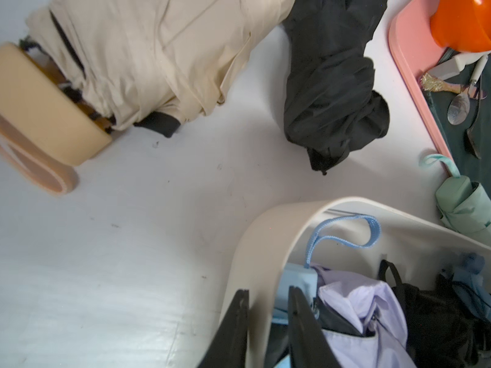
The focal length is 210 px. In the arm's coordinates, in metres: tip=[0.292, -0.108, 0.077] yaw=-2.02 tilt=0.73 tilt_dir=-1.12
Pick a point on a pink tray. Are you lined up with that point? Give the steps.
Pink tray: at (415, 51)
Where the gripper would land if it went straight down: (230, 263)
Error right in the image ≈ 0.259 m
Error up in the image ≈ 0.229 m
Image right, in the arm's axes = (cos(yaw), sin(yaw)) = (cos(-2.02), sin(-2.02)) = (-0.434, -0.901)
Image up, in the arm's axes = (-sin(yaw), cos(yaw)) = (0.901, -0.434)
Move = error right × image right + error up × image up = 0.259 × (-0.434, -0.901) + 0.229 × (0.901, -0.434) = (0.094, -0.333) m
Target = tip + move = (0.292, -0.108) + (0.094, -0.333) = (0.386, -0.441) m
Length of the move = √(0.094² + (-0.333)²) = 0.346 m
Lined up (within 0.02 m)? 0.346 ≥ 0.02, so no
